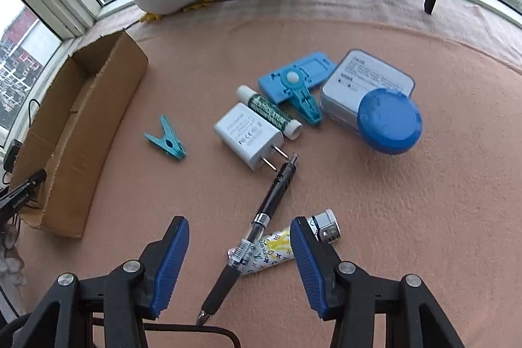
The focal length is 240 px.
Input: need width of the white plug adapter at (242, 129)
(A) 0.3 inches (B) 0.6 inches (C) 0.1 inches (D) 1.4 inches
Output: (D)
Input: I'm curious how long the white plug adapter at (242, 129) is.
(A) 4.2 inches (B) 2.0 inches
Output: (B)
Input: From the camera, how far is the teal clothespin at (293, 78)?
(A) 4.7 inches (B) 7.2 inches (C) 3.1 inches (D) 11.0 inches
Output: (B)
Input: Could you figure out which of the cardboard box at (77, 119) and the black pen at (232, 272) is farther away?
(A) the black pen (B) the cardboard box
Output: (B)
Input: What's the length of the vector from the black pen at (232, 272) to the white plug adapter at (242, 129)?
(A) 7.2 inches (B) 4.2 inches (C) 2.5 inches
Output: (B)
